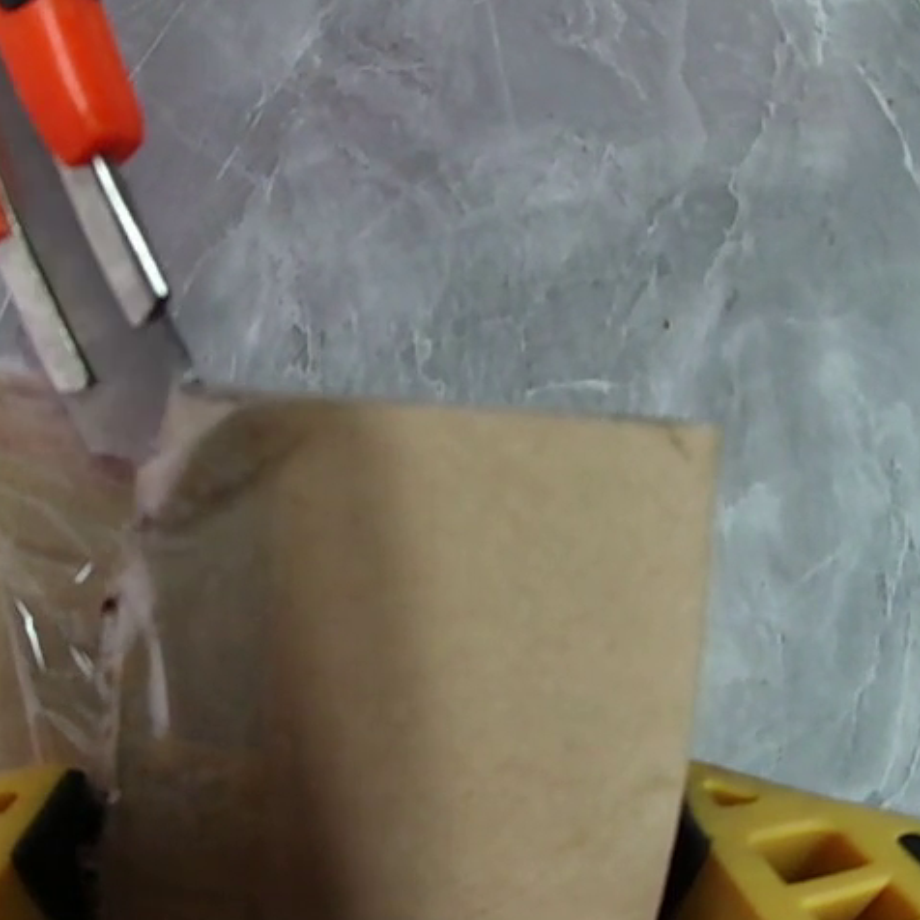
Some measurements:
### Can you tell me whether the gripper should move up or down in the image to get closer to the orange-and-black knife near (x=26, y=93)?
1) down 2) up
2) up

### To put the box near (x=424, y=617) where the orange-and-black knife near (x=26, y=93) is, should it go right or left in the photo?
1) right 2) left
2) left

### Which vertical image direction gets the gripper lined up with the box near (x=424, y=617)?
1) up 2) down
1) up

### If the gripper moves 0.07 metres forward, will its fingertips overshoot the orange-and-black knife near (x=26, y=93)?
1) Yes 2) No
1) Yes

